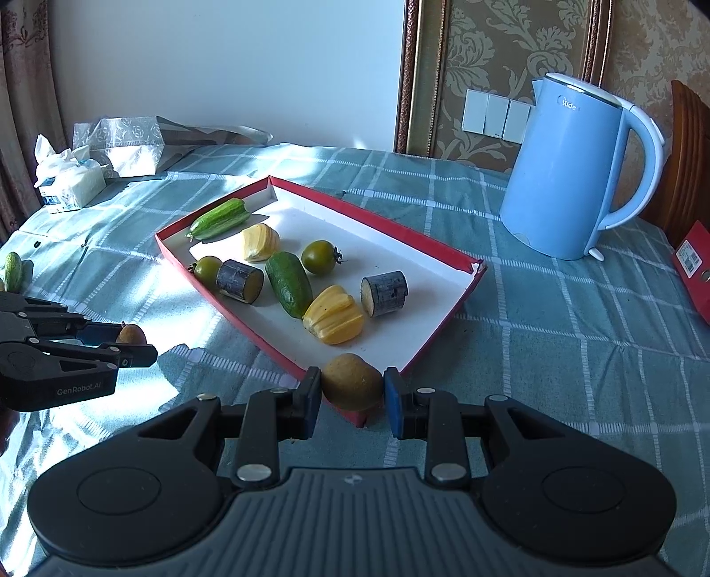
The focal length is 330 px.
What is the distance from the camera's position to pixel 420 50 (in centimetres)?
48.4

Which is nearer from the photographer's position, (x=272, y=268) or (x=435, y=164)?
(x=272, y=268)

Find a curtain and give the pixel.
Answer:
(22, 75)

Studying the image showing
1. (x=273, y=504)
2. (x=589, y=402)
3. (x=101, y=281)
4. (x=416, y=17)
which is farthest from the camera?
(x=416, y=17)

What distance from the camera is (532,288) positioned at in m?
0.339

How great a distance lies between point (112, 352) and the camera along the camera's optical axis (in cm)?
17.3

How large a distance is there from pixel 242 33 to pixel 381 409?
31.42 inches

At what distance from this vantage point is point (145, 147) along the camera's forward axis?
505 millimetres

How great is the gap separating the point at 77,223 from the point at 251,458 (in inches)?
24.14

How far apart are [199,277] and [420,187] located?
0.353 m

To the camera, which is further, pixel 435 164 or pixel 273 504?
pixel 435 164

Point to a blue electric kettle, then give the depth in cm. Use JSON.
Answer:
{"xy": [564, 177], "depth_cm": 32.9}

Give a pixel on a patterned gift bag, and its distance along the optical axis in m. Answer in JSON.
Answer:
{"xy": [129, 144], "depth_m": 0.502}

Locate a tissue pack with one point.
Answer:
(71, 182)

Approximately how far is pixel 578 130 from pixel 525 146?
9.4cm

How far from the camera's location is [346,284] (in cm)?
32.8

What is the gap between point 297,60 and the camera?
0.583m

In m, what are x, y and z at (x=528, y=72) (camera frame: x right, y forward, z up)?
(0.342, 0.465, 0.429)

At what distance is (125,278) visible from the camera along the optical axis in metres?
0.332

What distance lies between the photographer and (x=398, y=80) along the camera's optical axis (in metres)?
0.566

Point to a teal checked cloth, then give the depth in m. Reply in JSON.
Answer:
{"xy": [554, 355], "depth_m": 0.272}

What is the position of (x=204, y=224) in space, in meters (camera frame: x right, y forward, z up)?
(-0.174, 0.364, 0.084)
